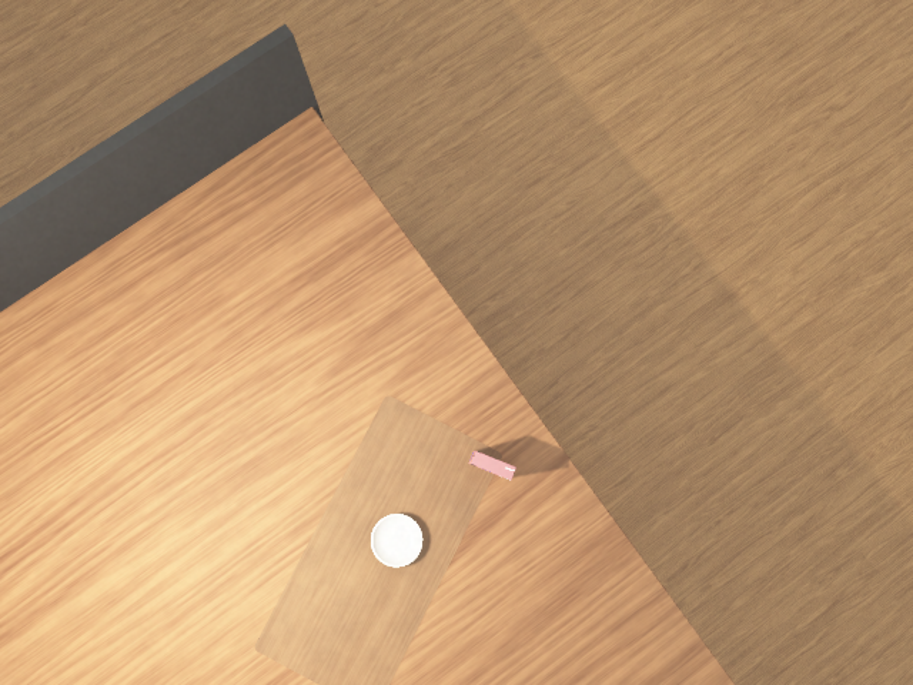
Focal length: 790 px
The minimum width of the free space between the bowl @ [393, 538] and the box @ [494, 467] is 11.8 cm.
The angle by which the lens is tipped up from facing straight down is 8 degrees.
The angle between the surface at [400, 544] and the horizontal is 1 degree.
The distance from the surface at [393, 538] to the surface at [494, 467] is 20.3 cm.
